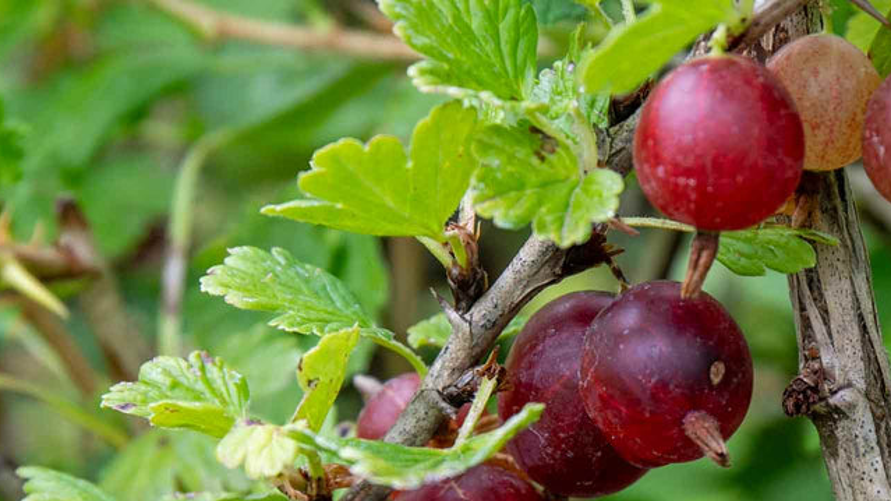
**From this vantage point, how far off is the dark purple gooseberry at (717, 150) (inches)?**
The dark purple gooseberry at (717, 150) appears at a camera distance of 6.8 inches.

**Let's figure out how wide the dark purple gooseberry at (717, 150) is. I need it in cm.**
Measured across, the dark purple gooseberry at (717, 150) comes to 1.5 centimeters.

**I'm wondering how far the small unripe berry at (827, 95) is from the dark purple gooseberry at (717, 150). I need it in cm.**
Measured point to point, the dark purple gooseberry at (717, 150) and the small unripe berry at (827, 95) are 2.4 centimeters apart.

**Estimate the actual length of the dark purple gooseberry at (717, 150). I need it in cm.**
The longest measurement of the dark purple gooseberry at (717, 150) is around 2.2 centimeters.

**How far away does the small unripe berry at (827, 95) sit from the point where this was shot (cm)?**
Relative to the camera, the small unripe berry at (827, 95) sits at a depth of 19.3 centimeters.

